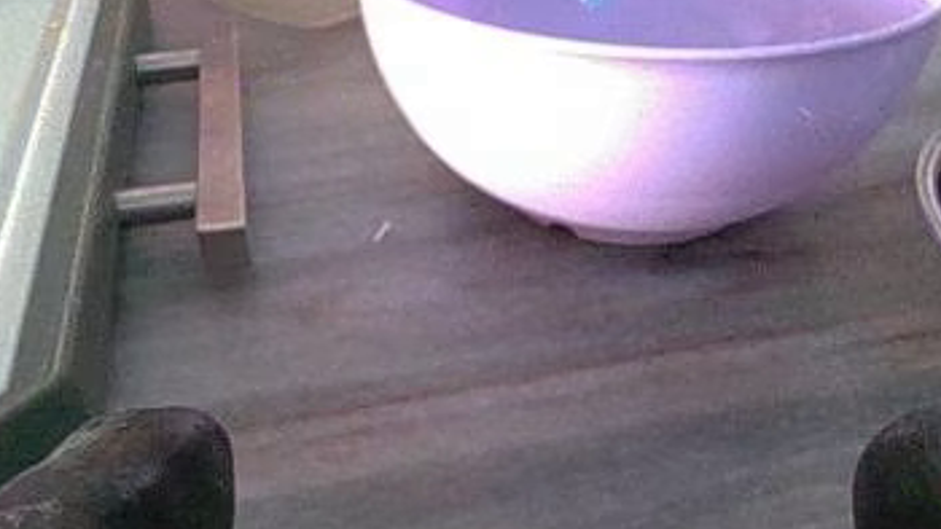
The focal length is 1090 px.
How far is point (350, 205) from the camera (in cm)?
28.7
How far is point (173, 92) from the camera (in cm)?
33.0
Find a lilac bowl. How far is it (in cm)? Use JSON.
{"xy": [646, 57], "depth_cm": 20.7}
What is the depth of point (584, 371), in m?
0.23
